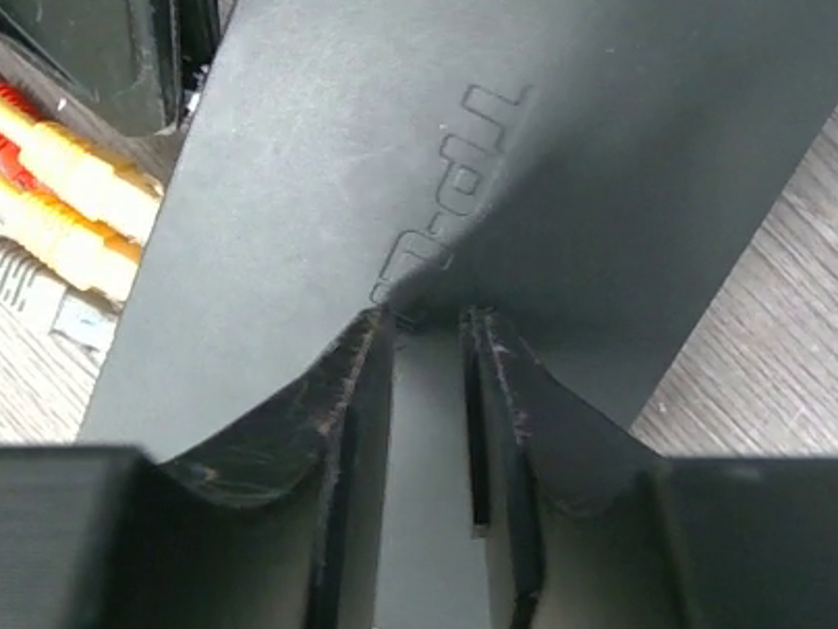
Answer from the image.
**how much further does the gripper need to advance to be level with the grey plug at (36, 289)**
2.3 cm

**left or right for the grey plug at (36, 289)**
left

